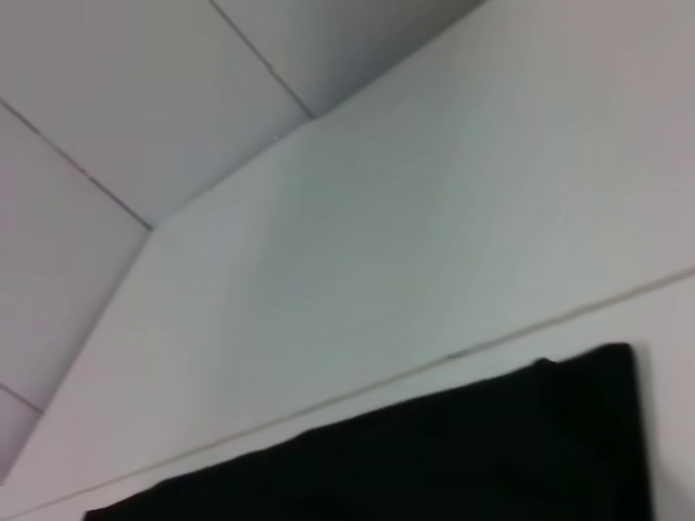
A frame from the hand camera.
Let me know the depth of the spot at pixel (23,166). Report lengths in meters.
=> About 1.075m.
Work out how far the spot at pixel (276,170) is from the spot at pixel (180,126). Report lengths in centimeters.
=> About 22.5cm.
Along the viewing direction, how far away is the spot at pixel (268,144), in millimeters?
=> About 1085mm.
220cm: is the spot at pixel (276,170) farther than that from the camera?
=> No.
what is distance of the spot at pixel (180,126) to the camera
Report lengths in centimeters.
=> About 108.7cm.
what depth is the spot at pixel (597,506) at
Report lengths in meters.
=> About 0.300m.
